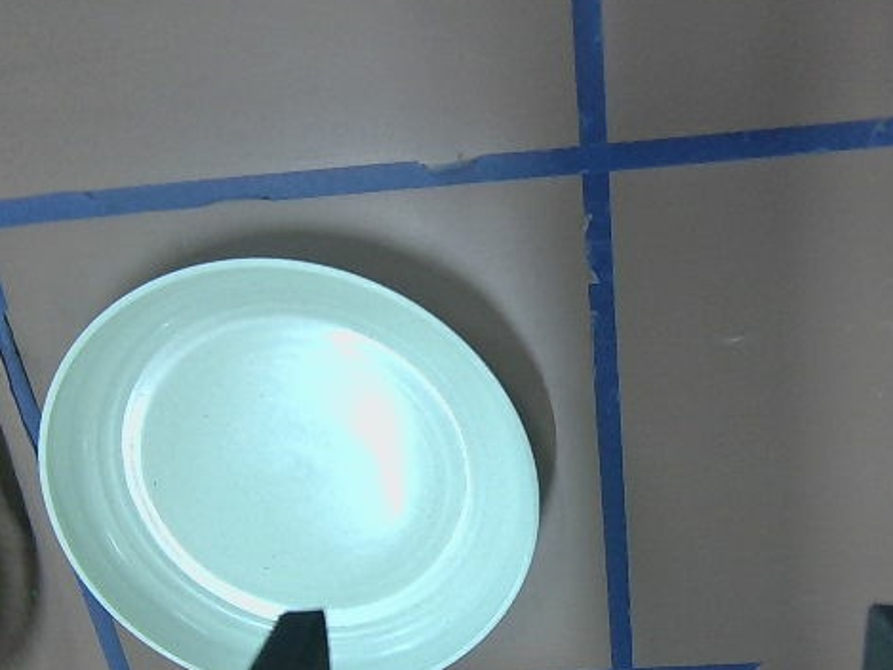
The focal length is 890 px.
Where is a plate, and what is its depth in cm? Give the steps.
Pixel: (273, 438)
Edge pixels: (41, 445), (538, 507)
Apparent size = √((538 − 41)² + (507 − 445)²) = 501 px
Actual size ≈ 19.5 cm
Depth = focal length × actual size ÷ apparent size = 890 × 19.5 ÷ 501 = 34.6 cm
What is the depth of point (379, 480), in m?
0.367
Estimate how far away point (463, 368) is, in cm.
33.2
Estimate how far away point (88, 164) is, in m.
0.323
